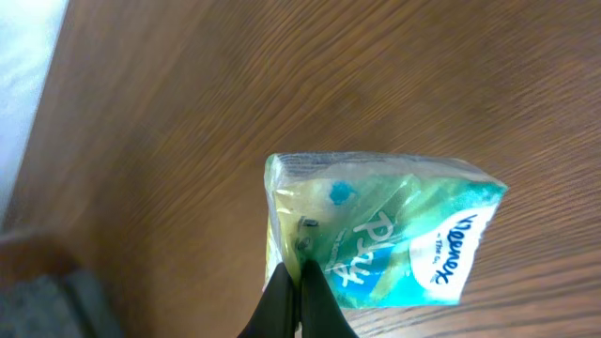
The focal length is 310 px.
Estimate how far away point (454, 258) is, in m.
0.098
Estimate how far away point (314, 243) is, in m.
0.085
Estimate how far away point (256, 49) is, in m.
0.197
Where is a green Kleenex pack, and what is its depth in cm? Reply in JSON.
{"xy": [382, 215], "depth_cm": 8.5}
